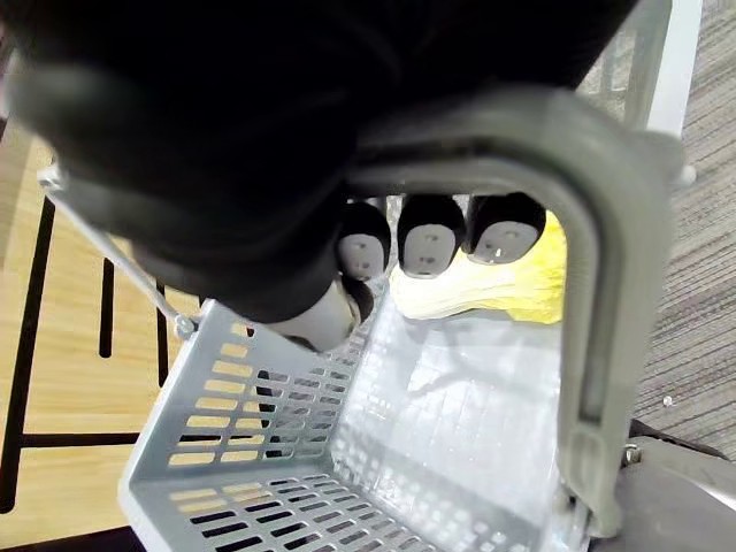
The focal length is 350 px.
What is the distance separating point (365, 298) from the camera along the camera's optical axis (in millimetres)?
119

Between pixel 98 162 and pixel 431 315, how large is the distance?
0.313m

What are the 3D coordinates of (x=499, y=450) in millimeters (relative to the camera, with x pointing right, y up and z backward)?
(113, -129, -280)

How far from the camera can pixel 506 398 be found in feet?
0.946

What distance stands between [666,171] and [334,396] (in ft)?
1.130

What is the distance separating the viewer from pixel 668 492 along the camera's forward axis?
0.506 ft

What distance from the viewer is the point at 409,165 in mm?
63

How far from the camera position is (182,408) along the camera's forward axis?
10.39 inches

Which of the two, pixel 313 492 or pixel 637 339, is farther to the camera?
pixel 313 492

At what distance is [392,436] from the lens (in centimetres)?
33.6

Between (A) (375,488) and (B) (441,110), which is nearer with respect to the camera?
(B) (441,110)

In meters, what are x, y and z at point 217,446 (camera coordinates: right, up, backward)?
(-0.115, -0.129, -0.284)

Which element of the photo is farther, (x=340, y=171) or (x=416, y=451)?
(x=416, y=451)

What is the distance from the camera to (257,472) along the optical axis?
0.303m

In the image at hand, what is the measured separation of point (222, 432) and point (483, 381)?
225 millimetres

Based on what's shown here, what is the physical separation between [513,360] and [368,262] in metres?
0.242

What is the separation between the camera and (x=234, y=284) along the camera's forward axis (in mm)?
70

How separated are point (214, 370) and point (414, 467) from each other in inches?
7.66

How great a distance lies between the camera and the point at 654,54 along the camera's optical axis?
0.459 feet

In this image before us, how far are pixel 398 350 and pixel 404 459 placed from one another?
102 millimetres

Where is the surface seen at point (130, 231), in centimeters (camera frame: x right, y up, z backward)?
(-3.7, 0.9, -5.6)
